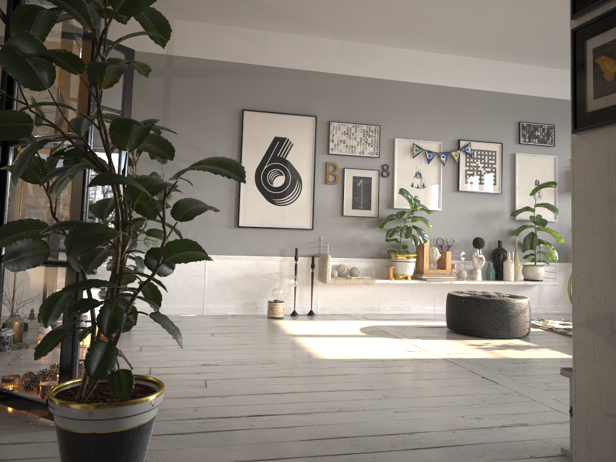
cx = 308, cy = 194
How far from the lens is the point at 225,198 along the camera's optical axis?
5.49 m

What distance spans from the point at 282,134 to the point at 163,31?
3.65m

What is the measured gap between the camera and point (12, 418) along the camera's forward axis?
7.43 feet

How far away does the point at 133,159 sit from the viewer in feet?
15.7

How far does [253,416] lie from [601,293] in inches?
60.5

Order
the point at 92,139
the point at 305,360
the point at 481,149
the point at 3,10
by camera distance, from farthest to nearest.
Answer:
the point at 481,149, the point at 305,360, the point at 3,10, the point at 92,139

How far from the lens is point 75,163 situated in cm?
171

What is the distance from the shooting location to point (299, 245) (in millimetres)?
5654

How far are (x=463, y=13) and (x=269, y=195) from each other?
2619 millimetres

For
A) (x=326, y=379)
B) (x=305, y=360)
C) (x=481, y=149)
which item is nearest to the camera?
(x=326, y=379)

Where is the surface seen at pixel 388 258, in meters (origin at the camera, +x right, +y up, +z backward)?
(0.89, -0.71, -5.90)

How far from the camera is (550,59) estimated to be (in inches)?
249

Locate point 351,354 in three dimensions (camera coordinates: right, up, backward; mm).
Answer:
(304, -1116, -3713)

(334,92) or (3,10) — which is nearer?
(3,10)

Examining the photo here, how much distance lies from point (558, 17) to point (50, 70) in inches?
193

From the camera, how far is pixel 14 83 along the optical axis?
256 centimetres

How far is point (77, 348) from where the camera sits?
7.21 ft

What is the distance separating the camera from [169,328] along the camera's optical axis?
1.74m

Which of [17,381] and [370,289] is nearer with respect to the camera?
[17,381]

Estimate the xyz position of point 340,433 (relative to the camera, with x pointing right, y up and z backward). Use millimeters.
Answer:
(136, -989, -2204)

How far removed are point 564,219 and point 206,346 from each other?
477cm

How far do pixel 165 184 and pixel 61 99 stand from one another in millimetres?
917

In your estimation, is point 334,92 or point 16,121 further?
point 334,92
